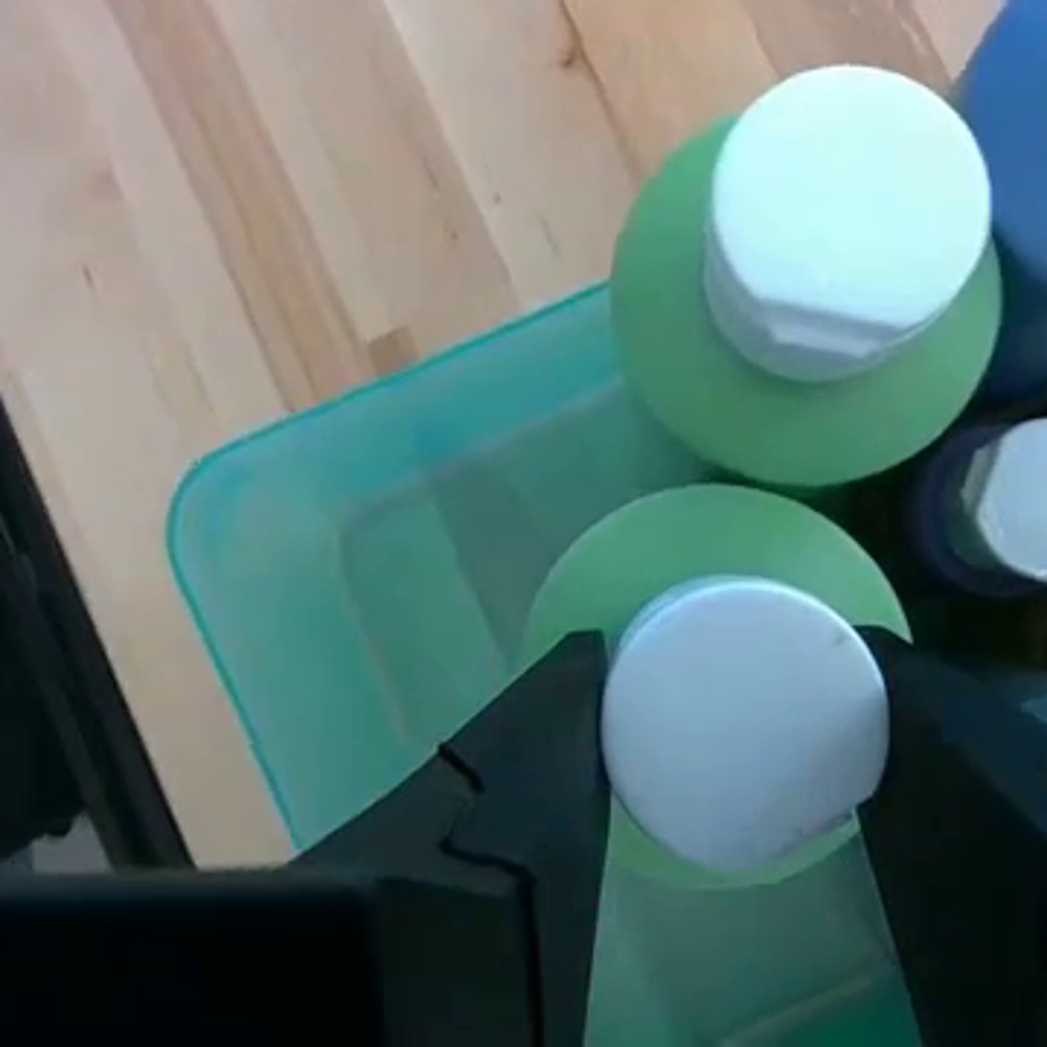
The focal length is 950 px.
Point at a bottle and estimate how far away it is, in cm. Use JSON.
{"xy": [801, 266], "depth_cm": 8.8}
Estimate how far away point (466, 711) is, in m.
0.250
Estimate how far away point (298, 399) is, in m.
0.257
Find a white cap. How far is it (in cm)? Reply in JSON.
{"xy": [853, 190], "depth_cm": 8.8}
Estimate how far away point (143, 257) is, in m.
0.260
